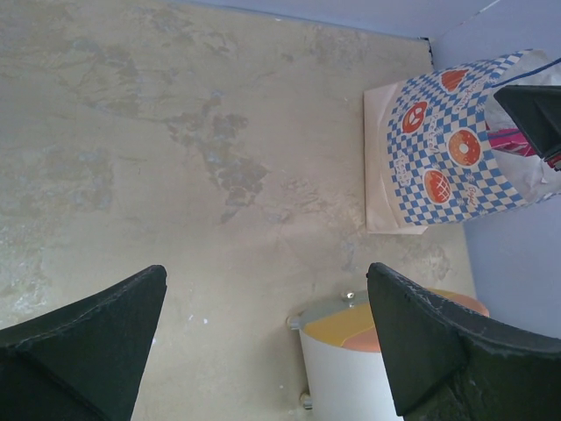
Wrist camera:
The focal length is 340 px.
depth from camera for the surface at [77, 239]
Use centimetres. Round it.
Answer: The camera is 41 centimetres from the surface at [77, 239].
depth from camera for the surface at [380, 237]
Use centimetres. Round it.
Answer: The camera is 66 centimetres from the surface at [380, 237].
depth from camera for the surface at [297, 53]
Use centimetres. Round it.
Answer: The camera is 61 centimetres from the surface at [297, 53].
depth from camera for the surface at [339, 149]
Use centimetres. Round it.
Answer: The camera is 63 centimetres from the surface at [339, 149].
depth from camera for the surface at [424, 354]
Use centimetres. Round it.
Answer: The camera is 9 centimetres from the surface at [424, 354].
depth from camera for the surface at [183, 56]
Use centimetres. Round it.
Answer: The camera is 50 centimetres from the surface at [183, 56].
